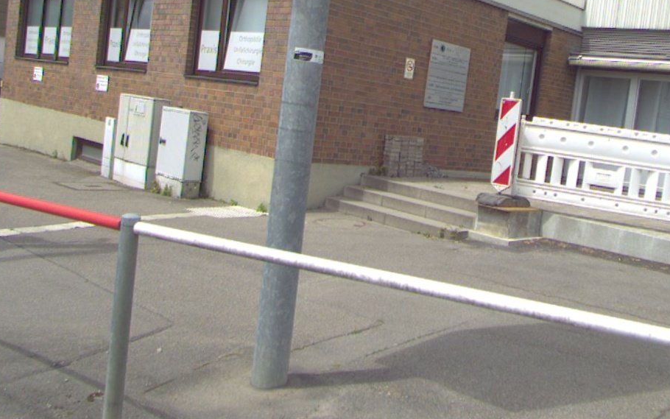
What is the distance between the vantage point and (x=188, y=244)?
7520mm

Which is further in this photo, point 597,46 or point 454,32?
point 597,46

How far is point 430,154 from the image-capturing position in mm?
11821

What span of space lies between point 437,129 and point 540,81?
3263mm

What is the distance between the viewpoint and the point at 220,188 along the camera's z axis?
10901 mm

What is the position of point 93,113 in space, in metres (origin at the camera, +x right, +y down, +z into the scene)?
(-4.59, -1.77, 14.08)

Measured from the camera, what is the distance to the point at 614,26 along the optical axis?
1386cm

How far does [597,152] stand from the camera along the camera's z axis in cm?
859

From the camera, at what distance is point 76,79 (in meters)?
14.6

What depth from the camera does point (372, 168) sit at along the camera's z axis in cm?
1093

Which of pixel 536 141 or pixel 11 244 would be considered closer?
pixel 11 244

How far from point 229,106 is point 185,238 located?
3.41 m

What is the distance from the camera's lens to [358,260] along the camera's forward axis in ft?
24.1

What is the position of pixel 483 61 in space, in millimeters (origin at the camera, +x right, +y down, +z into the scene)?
(2581, -2466, 12335)

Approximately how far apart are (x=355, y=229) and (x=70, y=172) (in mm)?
6642

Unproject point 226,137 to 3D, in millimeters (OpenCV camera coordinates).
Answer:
(-1598, -1039, 10822)

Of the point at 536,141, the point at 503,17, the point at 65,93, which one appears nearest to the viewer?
the point at 536,141

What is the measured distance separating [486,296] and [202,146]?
237 inches

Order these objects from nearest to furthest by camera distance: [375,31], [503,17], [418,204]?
[418,204], [375,31], [503,17]

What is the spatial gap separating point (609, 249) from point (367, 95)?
4.07 metres

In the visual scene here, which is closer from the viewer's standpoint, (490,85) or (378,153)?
(378,153)

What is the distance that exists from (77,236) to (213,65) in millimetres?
4701

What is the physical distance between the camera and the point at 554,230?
887cm
